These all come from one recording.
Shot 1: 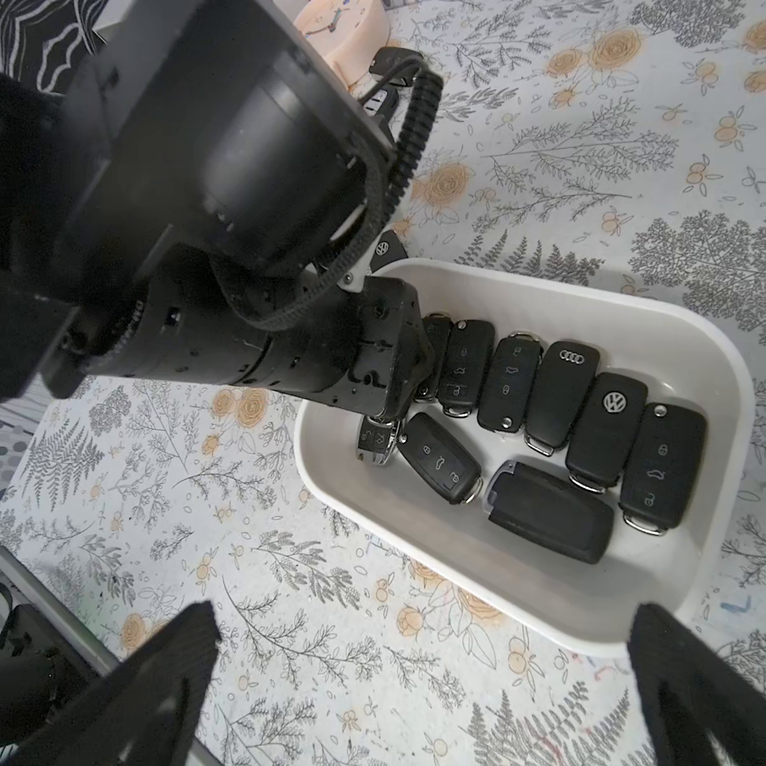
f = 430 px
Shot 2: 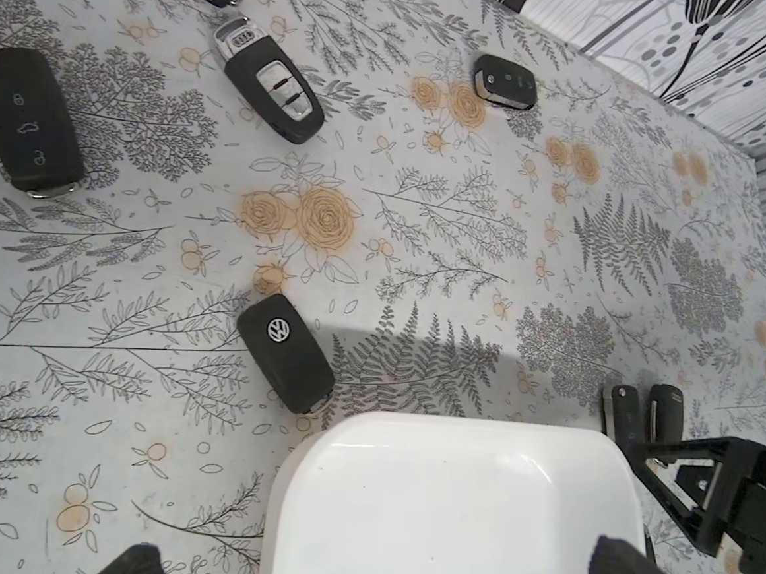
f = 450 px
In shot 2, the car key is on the left.
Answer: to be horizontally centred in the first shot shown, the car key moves left.
